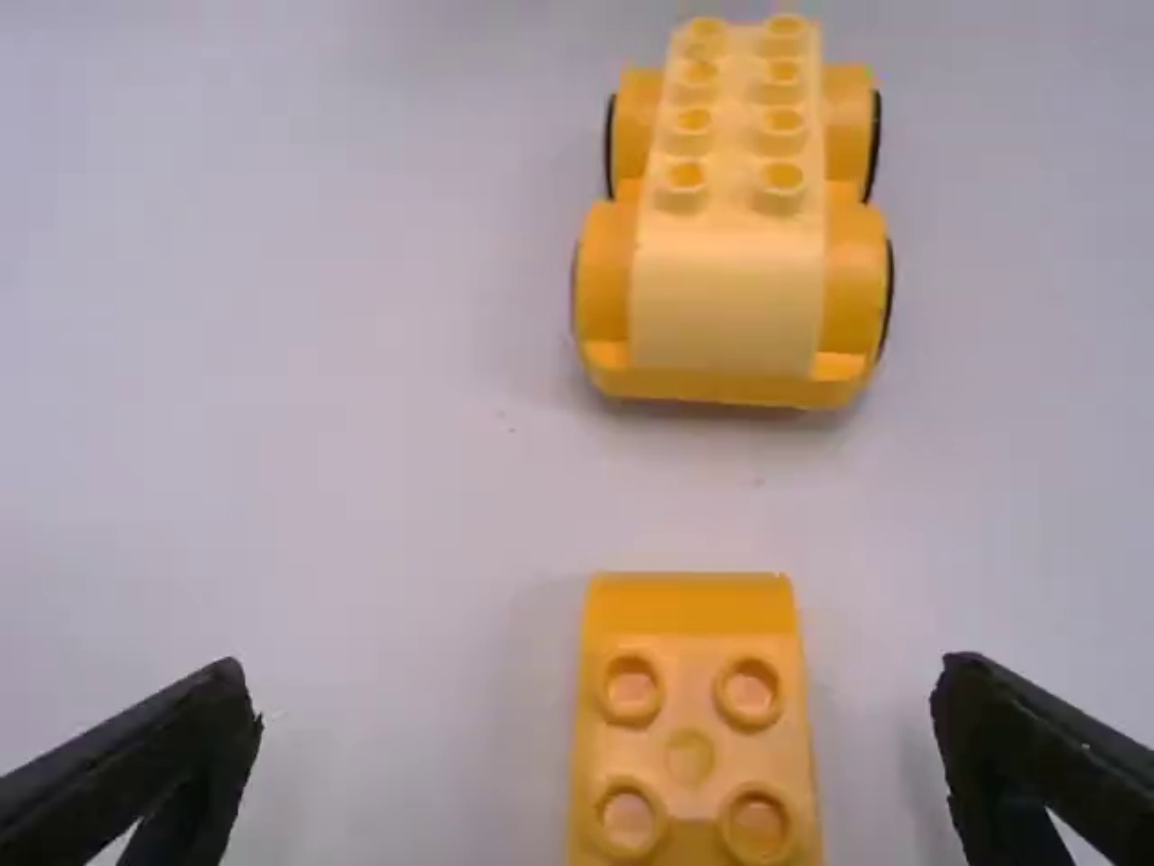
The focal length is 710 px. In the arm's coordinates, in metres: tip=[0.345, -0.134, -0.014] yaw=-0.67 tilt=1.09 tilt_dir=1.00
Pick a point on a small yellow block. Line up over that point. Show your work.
Small yellow block: pixel (689, 717)
Spot straight below the gripper: (599, 701)
Offset right in the picture ≈ 0.012 m
Offset up in the picture ≈ -0.002 m
Picture right, in the arm's axes = (cos(yaw), sin(yaw)) = (cos(-0.67), sin(-0.67)) = (0.784, -0.621)
Picture up, in the arm's axes = (-sin(yaw), cos(yaw)) = (0.621, 0.784)
Move = offset right * picture right + offset up * picture up = 0.012 * (0.784, -0.621) + (-0.002) * (0.621, 0.784) = (0.008, -0.009) m
Goal = tip + move = (0.345, -0.134) + (0.008, -0.009) = (0.353, -0.143) m
Distance to move = sqrt(0.008^2 + (-0.009)^2) = 0.012 m
Lined up before the move (within 0.02 m)? 0.012 < 0.02, so yes
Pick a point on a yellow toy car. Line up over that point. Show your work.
Yellow toy car: pixel (731, 307)
Spot straight below the gripper: (599, 701)
Offset right in the picture ≈ 0.026 m
Offset up in the picture ≈ 0.063 m
Picture right, in the arm's axes = (cos(yaw), sin(yaw)) = (cos(-0.67), sin(-0.67)) = (0.784, -0.621)
Picture up, in the arm's axes = (-sin(yaw), cos(yaw)) = (0.621, 0.784)
Move = offset right * picture right + offset up * picture up = 0.026 * (0.784, -0.621) + 0.063 * (0.621, 0.784) = (0.060, 0.033) m
Goal = tip + move = (0.345, -0.134) + (0.060, 0.033) = (0.405, -0.101) m
Distance to move = sqrt(0.060^2 + 0.033^2) = 0.068 m
Lined up before the move (within 0.02 m)? 0.068 >= 0.02, so no
